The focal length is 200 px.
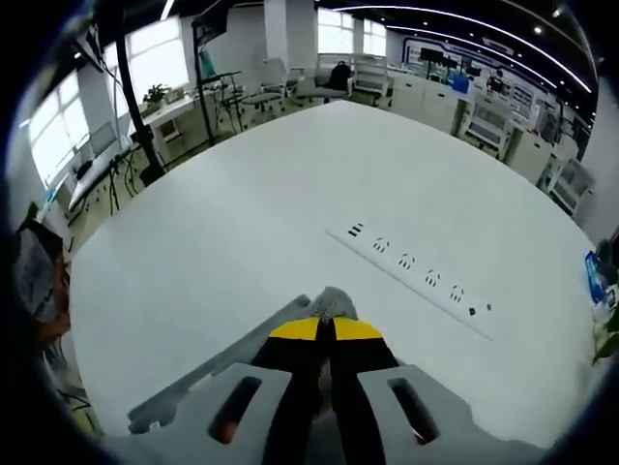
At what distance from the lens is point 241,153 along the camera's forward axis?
461 millimetres

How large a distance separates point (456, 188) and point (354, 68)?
2.512 metres

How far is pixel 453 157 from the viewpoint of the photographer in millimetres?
449

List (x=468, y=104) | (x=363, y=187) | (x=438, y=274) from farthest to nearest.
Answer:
(x=468, y=104)
(x=363, y=187)
(x=438, y=274)

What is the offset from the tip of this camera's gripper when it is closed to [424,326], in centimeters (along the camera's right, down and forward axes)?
(10.7, 5.8, 6.4)

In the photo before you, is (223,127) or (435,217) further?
(223,127)

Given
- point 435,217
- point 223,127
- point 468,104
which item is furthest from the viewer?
point 223,127

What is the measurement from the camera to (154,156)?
531mm

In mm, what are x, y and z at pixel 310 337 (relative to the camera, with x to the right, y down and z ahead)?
(-4, 52, 86)

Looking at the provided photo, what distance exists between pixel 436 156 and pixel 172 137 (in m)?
3.999

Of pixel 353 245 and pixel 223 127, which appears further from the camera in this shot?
pixel 223 127

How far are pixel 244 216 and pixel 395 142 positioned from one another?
16.37 inches

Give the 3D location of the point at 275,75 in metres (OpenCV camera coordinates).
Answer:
(-0.690, -2.334, 2.462)

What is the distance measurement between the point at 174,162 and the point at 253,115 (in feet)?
4.788

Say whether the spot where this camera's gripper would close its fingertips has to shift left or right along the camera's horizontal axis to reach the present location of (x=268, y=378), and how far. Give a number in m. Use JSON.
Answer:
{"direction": "left", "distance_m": 0.029}

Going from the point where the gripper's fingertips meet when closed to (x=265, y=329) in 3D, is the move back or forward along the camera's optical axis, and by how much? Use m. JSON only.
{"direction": "forward", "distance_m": 0.069}

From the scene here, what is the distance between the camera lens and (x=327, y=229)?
0.292 m

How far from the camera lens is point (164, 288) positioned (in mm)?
223

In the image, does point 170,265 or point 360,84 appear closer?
point 170,265

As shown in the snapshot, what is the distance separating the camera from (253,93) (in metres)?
2.473

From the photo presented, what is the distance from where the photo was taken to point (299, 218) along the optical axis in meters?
0.306

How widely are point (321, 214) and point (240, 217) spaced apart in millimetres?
130

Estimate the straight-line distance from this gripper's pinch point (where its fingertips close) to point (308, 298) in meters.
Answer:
0.101

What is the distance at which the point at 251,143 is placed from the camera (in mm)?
495

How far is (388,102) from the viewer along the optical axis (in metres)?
2.154

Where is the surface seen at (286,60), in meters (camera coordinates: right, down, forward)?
(-0.627, -3.135, 2.882)

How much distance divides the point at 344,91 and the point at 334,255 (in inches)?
92.18
